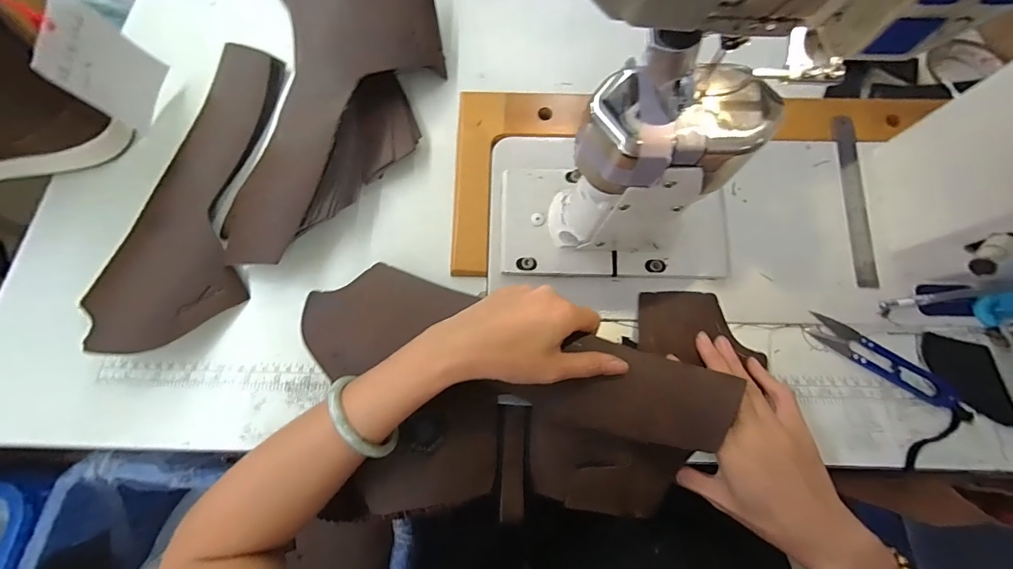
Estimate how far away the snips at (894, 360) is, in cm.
36.7
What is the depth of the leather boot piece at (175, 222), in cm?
40.9
